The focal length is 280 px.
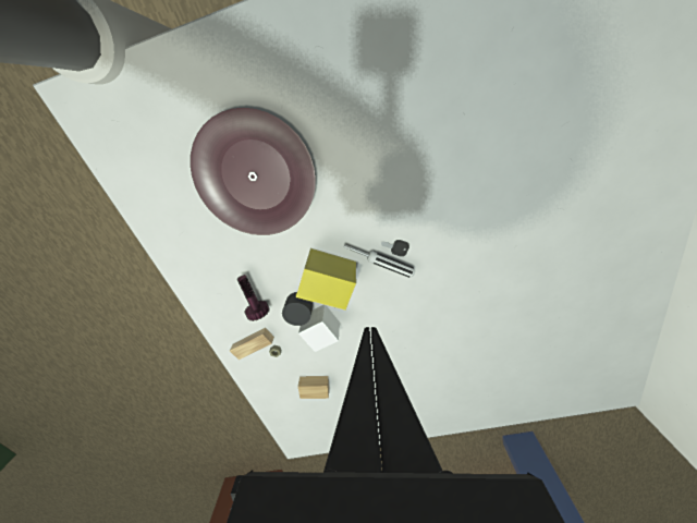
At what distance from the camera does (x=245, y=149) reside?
0.364 m

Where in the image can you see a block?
[328, 279]

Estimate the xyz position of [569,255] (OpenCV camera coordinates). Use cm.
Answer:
(33.7, -0.9, 43.3)

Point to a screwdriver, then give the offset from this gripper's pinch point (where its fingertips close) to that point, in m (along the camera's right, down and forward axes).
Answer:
(386, 263), offset (0.043, -0.039, 0.251)

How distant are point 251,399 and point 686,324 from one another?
0.783 meters

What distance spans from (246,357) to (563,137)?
0.606 m

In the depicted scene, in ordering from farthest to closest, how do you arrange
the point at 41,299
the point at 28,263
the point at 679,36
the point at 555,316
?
the point at 41,299, the point at 28,263, the point at 555,316, the point at 679,36

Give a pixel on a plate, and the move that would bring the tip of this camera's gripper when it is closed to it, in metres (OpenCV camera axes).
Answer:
(243,154), offset (-0.149, -0.180, 0.195)

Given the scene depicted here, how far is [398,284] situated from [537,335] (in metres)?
0.278

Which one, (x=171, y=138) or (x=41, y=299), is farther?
(x=41, y=299)

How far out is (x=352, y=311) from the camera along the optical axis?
0.487m

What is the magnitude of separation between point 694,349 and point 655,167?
1.018 ft

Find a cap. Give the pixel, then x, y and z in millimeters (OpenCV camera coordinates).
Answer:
(296,309), at (-82, 77, 448)

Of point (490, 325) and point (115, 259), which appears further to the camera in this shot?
point (115, 259)

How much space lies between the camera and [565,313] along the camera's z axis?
484mm

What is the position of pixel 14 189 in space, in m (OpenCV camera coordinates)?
(-1.576, -0.342, 1.336)

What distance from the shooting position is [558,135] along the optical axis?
0.355m

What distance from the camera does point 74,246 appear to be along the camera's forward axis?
1.474m

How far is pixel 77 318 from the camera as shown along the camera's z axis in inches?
66.83

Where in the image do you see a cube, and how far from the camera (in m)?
(320, 328), 0.445 m

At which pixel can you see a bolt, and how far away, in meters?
(255, 306), 0.453 meters

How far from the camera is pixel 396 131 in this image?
355 mm

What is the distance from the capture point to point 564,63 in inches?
12.63
